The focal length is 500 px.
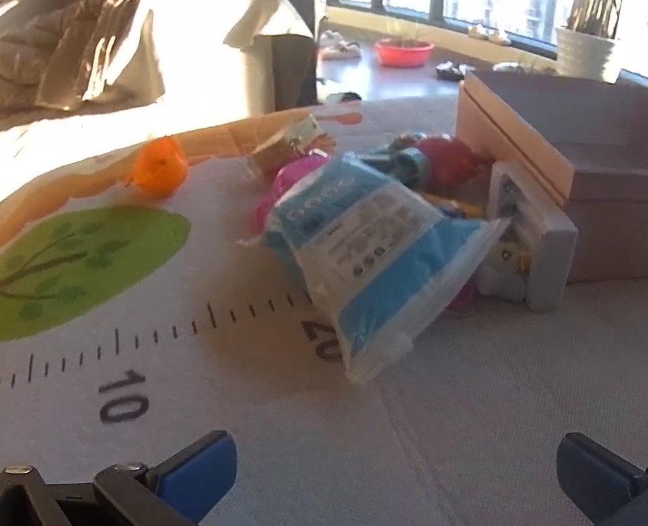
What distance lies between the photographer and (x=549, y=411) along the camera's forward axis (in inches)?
7.29

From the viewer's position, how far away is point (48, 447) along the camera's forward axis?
183 mm

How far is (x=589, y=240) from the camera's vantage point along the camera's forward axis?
0.788 ft

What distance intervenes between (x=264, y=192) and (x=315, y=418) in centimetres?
19.7

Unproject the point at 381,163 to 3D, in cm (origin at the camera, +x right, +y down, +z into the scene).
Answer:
(3.6, -6.5, 32.2)

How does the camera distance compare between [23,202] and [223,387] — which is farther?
[23,202]

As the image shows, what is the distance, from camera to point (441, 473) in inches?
6.59

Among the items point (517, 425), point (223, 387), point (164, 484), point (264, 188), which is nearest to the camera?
point (164, 484)

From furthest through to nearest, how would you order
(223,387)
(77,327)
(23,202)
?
1. (23,202)
2. (77,327)
3. (223,387)

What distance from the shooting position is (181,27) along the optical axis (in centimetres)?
80.5

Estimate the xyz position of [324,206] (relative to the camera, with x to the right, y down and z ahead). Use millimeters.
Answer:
(0, -26, 231)

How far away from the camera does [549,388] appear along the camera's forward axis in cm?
19.5

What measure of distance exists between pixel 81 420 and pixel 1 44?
1130 mm

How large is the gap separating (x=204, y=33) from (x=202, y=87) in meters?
0.10

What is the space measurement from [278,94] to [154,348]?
0.85 metres

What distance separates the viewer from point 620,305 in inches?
9.22

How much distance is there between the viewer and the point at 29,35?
0.93 metres

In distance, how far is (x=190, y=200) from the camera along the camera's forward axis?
351mm

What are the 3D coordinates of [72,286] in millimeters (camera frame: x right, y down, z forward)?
(-152, 11, 277)

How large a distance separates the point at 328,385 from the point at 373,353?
0.02 metres

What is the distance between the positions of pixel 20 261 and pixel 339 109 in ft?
1.03

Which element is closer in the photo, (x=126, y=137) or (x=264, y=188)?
(x=264, y=188)

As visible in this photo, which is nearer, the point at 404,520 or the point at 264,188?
the point at 404,520
